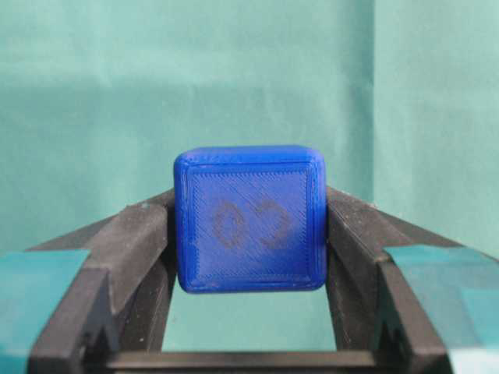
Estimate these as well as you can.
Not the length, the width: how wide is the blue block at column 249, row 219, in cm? 4.0 centimetres
